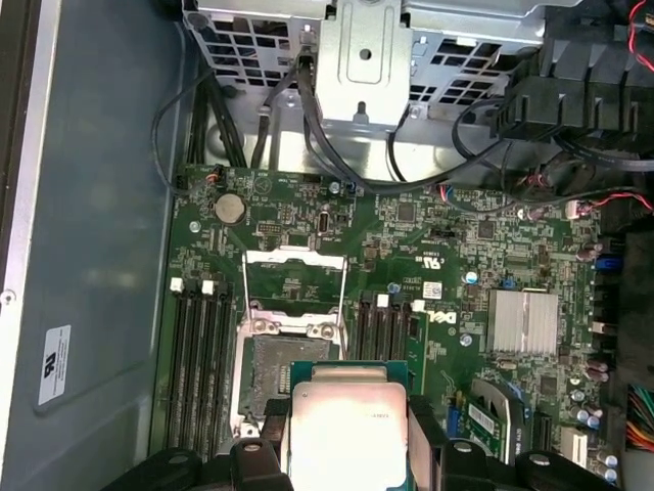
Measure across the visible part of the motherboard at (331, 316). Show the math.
True size ≈ 30.0 cm
Endpoints: (163, 311), (590, 325)
Apparent size = √((590 − 163)² + (325 − 311)²) = 427 px
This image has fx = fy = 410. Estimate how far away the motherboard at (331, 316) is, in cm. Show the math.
Distance = focal length × true size ÷ apparent size = 410 × 30.0 ÷ 427 = 28.8 cm
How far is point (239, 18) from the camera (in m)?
0.216
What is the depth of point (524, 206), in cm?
28.9
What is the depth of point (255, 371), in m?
0.274
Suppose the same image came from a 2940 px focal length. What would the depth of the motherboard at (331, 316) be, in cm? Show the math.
Distance = focal length × true size ÷ apparent size = 2940 × 30.0 ÷ 427 = 206.6 cm
